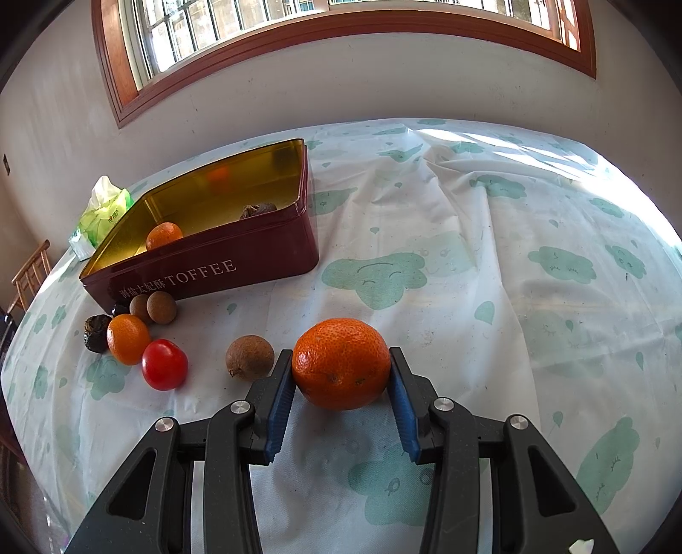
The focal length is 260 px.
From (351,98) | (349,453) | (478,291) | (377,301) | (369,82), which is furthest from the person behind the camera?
(351,98)

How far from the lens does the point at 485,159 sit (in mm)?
281

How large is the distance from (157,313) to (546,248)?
0.302 m

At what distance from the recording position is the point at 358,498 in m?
0.085

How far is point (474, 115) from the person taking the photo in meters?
0.491

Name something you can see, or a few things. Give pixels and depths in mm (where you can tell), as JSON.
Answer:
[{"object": "red tomato", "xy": [165, 364], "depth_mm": 121}, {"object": "tin", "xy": [204, 272], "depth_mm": 169}, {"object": "dark fruit", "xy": [258, 209]}]

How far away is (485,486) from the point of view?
7.6cm

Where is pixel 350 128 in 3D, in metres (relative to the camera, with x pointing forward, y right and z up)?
(0.443, 0.021, 0.317)

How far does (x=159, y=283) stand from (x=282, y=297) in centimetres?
10.3

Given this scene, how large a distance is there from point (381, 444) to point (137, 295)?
0.208m

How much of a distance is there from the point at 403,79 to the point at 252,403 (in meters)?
0.687

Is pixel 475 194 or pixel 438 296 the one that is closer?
pixel 438 296

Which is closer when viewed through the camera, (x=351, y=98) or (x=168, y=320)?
(x=168, y=320)

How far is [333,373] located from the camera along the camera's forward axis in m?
0.095

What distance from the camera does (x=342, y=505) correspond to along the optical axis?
0.273 ft

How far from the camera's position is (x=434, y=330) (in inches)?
5.29

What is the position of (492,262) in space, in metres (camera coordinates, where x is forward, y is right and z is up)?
(0.133, 0.089, 0.016)

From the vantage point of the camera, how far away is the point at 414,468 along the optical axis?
0.295ft
